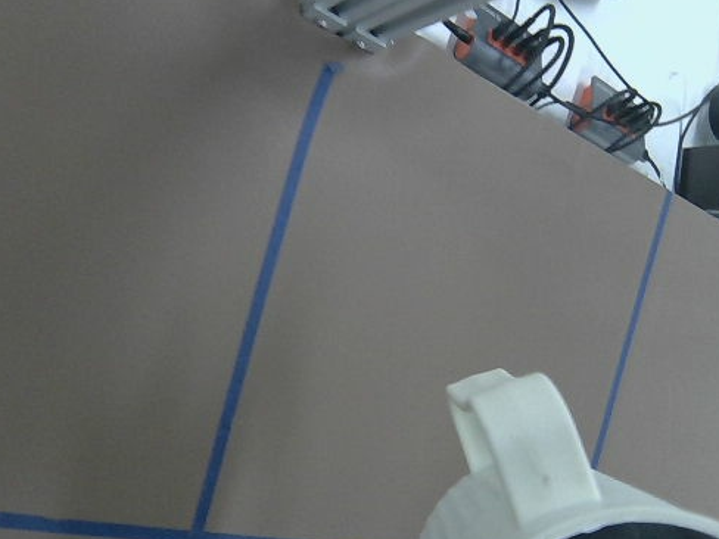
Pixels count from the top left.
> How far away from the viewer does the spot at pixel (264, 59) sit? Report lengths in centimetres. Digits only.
48.3
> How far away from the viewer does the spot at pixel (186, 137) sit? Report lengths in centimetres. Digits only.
46.1
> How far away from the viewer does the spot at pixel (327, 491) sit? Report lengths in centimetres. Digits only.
53.1
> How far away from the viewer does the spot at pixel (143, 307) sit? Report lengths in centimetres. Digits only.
45.4
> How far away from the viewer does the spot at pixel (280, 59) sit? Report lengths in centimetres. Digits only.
48.8
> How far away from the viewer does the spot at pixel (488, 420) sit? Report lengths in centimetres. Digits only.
16.5
